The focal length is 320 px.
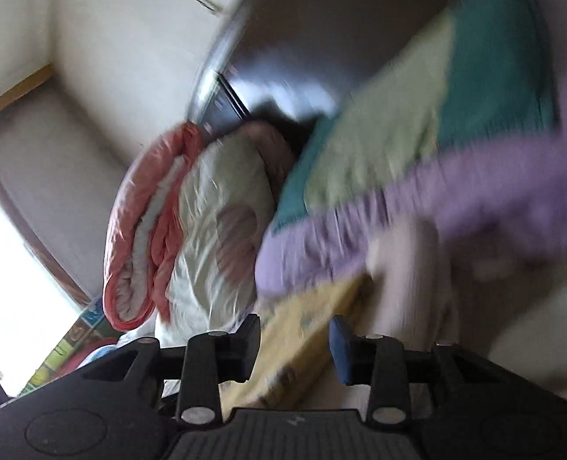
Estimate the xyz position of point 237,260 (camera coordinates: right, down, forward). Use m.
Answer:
(-0.079, 0.052, 0.555)

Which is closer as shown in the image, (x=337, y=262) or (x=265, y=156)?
(x=337, y=262)

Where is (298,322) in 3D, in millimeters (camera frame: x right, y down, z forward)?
(9, 60, 205)

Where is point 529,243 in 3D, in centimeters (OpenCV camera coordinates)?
(13.6, 0.6, 14.2)

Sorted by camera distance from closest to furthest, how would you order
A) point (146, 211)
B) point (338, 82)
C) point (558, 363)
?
point (558, 363) < point (338, 82) < point (146, 211)

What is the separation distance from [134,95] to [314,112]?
104.8 cm

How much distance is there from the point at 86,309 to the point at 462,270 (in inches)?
68.85

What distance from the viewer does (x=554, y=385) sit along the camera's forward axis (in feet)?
0.25

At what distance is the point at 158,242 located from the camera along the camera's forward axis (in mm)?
752

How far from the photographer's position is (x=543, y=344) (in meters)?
0.10

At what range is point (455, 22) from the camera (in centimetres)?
24.5

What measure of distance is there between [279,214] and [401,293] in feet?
1.19

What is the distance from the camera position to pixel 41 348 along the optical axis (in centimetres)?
134.7

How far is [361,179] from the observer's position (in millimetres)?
329

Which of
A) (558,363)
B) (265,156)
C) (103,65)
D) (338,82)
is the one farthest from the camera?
(103,65)

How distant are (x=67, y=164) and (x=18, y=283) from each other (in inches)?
30.55

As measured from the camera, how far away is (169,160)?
790mm

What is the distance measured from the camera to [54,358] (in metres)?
1.27

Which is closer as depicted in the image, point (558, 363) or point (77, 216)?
point (558, 363)

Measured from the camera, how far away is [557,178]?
131 millimetres

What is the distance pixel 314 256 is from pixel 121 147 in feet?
5.62

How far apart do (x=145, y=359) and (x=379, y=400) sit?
5.7cm

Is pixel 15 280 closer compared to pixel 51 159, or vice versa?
pixel 15 280
